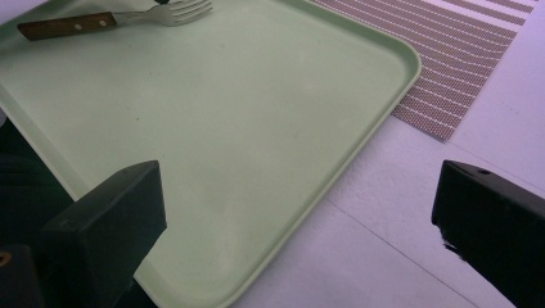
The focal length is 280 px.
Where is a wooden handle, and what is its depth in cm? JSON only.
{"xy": [63, 27], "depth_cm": 29.4}
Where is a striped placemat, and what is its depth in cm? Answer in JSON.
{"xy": [460, 31], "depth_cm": 26.0}
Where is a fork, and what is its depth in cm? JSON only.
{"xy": [179, 13], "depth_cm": 30.2}
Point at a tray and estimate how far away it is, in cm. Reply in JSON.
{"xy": [248, 95], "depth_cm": 23.7}
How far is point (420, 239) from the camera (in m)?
0.172
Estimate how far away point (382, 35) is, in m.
0.247
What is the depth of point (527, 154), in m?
0.195
